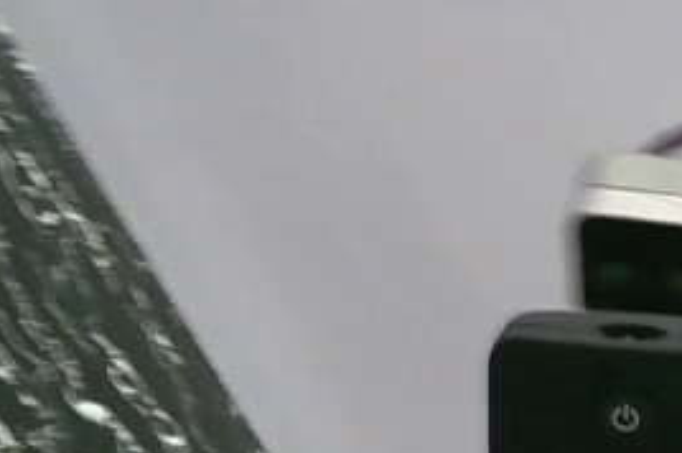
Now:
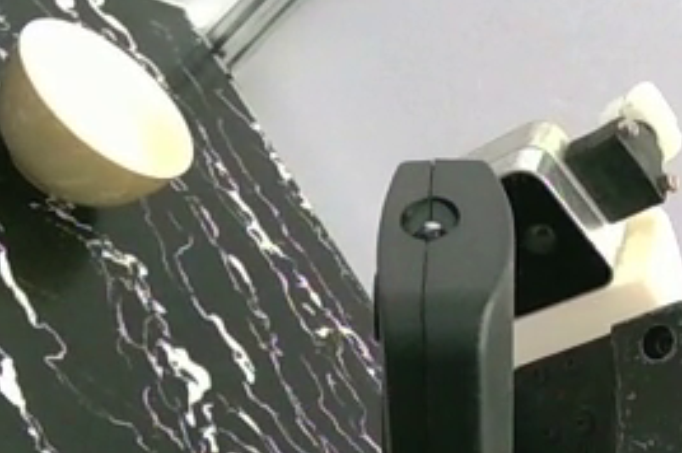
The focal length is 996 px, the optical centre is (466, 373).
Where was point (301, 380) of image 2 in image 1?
[25, 275]
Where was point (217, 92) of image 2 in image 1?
out of view
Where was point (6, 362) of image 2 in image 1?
out of view
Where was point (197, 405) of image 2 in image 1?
out of view
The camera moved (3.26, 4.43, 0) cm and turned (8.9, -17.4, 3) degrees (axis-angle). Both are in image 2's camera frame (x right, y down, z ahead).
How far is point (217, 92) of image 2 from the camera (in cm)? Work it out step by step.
In image 1: out of view, so can't triangulate
Depth ~ 83.1 cm
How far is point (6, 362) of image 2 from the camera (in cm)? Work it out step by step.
In image 1: out of view, so can't triangulate
Depth ~ 48.1 cm
